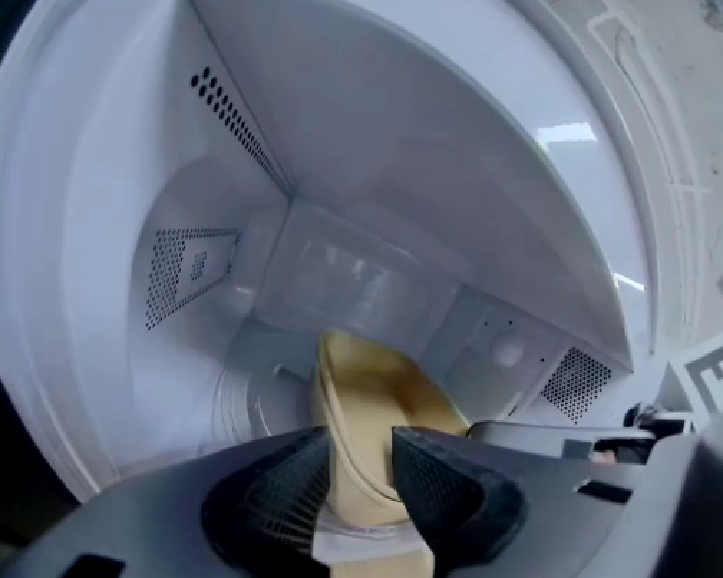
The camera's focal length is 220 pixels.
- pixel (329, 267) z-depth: 0.299 m
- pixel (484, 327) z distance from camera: 0.266 m
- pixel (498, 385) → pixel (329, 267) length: 0.264 m
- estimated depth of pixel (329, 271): 0.301 m
